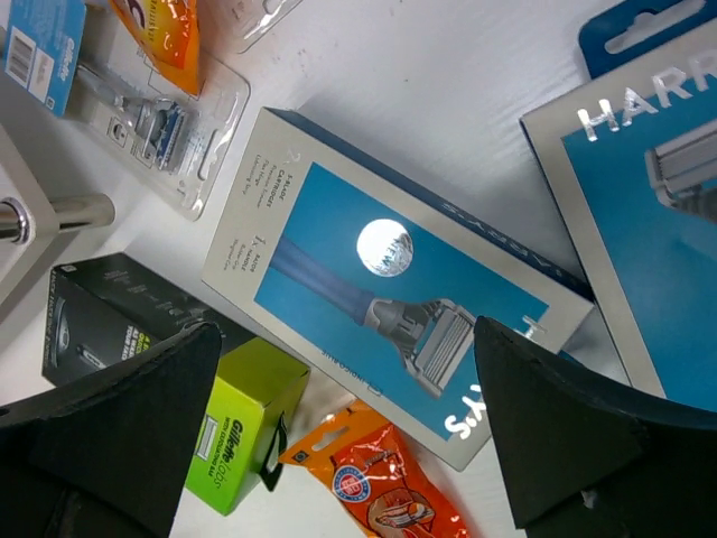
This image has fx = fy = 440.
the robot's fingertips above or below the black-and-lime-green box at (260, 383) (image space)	Above.
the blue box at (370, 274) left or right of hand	Right.
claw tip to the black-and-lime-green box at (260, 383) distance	0.139 m.
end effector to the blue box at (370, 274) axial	0.065 m.
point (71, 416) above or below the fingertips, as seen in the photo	Below.
